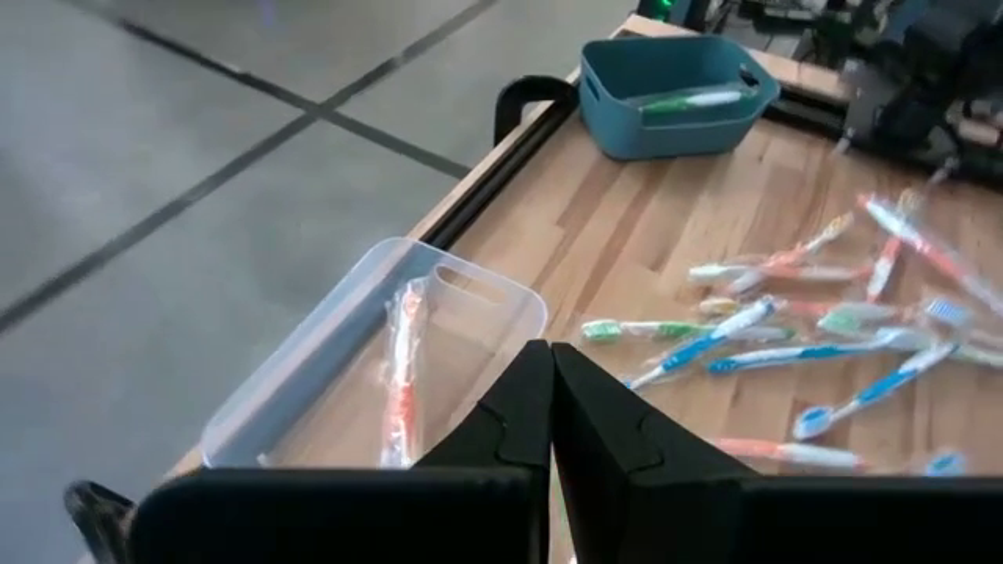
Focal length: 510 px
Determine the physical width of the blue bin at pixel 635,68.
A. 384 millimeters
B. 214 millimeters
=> B
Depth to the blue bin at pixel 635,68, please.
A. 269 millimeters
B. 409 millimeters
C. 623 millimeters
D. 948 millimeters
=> C
